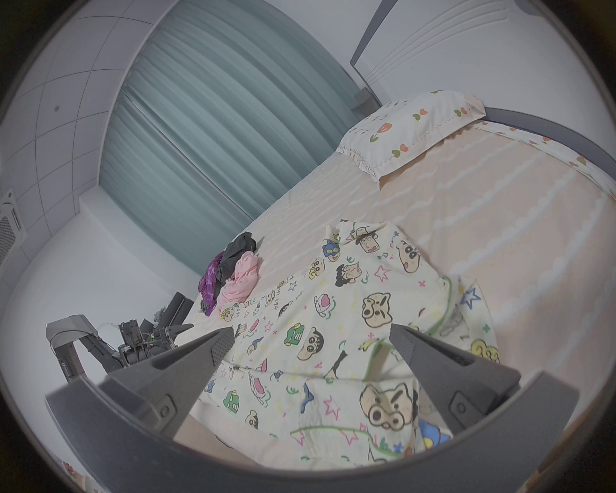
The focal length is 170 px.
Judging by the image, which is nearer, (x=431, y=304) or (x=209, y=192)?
(x=431, y=304)

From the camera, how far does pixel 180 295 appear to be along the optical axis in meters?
2.166

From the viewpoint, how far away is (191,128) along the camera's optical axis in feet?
3.960

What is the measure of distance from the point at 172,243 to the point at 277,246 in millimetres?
2453

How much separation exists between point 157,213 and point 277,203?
191.0 centimetres

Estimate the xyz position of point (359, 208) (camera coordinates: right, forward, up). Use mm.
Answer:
(129, 399, 95)

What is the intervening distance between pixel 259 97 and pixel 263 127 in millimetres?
282

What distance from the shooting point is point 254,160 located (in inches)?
56.76

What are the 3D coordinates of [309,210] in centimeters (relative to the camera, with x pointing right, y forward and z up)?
(0.9, 64.4, 14.3)

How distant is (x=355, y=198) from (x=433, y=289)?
34.6 centimetres

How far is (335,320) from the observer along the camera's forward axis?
23.9 centimetres

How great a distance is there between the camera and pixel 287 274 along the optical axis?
0.432m

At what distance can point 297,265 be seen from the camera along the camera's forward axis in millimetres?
428

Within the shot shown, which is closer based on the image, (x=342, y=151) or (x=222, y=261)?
(x=222, y=261)

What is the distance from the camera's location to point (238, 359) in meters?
0.323

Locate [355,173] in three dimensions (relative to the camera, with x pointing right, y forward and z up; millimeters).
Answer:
(174, 559, 267)

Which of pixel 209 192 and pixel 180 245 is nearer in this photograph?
pixel 209 192

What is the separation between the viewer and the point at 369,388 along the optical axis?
0.124 meters

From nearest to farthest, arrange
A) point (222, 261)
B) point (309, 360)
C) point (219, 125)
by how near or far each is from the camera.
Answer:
point (309, 360), point (222, 261), point (219, 125)

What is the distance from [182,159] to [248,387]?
2.073 meters

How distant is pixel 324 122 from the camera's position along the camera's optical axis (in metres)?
1.238

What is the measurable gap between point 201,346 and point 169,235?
2.791 metres

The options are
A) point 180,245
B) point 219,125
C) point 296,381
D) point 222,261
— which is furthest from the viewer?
point 180,245
